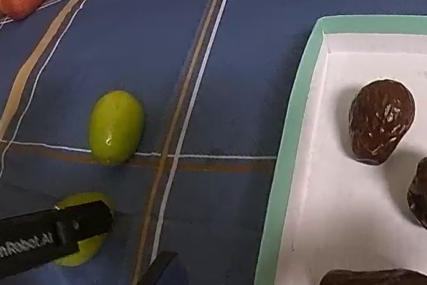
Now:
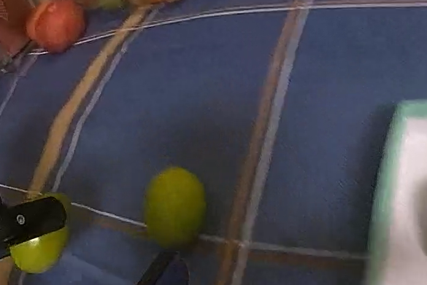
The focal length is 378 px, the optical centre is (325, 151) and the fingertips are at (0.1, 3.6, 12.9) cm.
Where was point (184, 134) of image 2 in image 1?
[129, 68]
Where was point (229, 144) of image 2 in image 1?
[168, 72]
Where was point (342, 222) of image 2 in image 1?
[266, 131]
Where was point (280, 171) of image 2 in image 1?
[211, 93]
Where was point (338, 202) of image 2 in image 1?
[264, 114]
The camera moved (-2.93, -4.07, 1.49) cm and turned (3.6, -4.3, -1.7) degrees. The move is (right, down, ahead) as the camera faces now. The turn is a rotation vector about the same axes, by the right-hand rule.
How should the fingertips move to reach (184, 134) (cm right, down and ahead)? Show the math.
Match in image 1: (129, 68)
Lens distortion: too large to triangulate
Depth ≈ 27.4 cm
Right of the camera ≈ -10.7 cm
Down from the camera ≈ -1.3 cm
Offset = (right, down, depth) - fingertips = (-10.7, -1.3, 27.4) - (0.1, 3.6, 12.9) = (-10.8, -4.9, 14.5) cm
Between the fingers? no
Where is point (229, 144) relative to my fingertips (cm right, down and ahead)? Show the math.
Match in image 1: (168, 72)
Lens distortion: too large to triangulate
Depth ≈ 26.0 cm
Right of the camera ≈ -6.8 cm
Down from the camera ≈ -0.5 cm
Offset = (right, down, depth) - fingertips = (-6.8, -0.5, 26.0) - (0.1, 3.6, 12.9) = (-6.9, -4.1, 13.1) cm
Between the fingers? no
